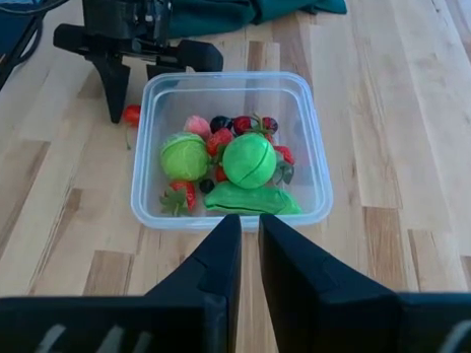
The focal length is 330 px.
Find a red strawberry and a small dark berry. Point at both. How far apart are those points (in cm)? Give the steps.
Red strawberry: at (179, 199), depth ≈ 33.2 cm
Small dark berry: at (206, 186), depth ≈ 33.8 cm
Difference across the image ≈ 3.0 cm
Depth difference = 33.8 - 33.2 = 0.6 cm
Straight-line distance = √(difference across the image² + depth difference²) = √(3.0² + 0.6²) = 3.1 cm
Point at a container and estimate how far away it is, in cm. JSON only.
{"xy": [206, 94], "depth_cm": 37.6}
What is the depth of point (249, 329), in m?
0.28
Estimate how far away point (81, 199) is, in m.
0.34
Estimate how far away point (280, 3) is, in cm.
48.2
